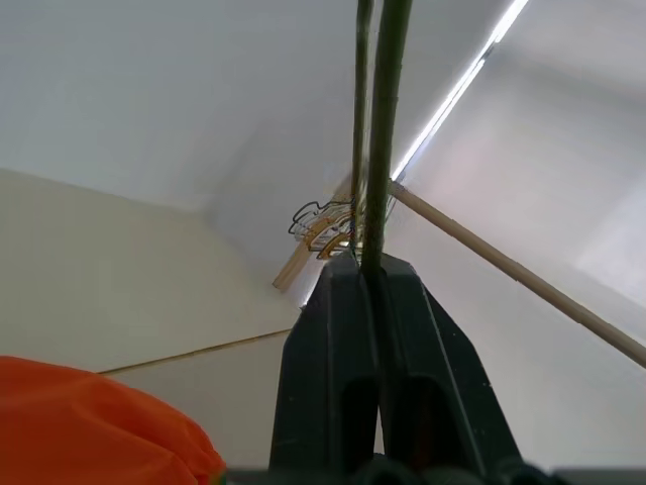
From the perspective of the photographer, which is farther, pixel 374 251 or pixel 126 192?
pixel 126 192

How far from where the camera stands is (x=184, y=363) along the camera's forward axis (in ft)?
1.450

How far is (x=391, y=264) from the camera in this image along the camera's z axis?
0.079m

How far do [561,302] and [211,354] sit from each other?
587 mm

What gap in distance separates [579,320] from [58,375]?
0.740m

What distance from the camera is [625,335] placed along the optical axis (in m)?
0.637

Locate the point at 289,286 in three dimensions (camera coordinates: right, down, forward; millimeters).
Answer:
(-69, 90, 842)

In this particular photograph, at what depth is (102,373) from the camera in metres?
0.356

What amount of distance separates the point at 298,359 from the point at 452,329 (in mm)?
27

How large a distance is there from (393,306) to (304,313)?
16 millimetres

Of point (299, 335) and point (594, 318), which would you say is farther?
point (594, 318)

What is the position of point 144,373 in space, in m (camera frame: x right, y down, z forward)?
(-0.174, 0.128, 0.389)

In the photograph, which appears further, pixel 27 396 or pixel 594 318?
pixel 594 318

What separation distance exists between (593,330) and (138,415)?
70.2cm

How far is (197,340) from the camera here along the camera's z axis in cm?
49.5

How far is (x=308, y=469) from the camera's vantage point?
0.056m

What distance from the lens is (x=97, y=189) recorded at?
670mm

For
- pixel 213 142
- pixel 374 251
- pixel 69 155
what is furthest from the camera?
pixel 213 142

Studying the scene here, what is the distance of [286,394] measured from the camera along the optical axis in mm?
62

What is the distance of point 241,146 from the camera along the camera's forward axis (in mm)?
877

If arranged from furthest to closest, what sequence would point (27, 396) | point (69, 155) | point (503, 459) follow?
point (69, 155) → point (27, 396) → point (503, 459)

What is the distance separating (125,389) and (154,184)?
55.3 centimetres

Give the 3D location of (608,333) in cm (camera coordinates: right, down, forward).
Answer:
(47.3, 14.9, 64.6)
